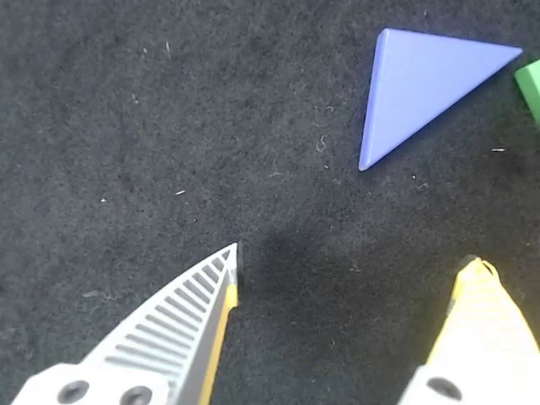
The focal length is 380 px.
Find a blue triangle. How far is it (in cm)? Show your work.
Position in the image: (424, 72)
Endpoints: (382, 32), (442, 111)
Size in the image = √((442 - 382)² + (111 - 32)²) = 99 px
Actual size ≈ 3.3 cm
Depth = focal length × actual size / size in the image = 380 × 3.3 / 99 = 12.7 cm
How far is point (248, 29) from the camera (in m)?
0.136
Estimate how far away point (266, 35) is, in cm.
13.6
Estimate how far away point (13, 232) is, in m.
0.139
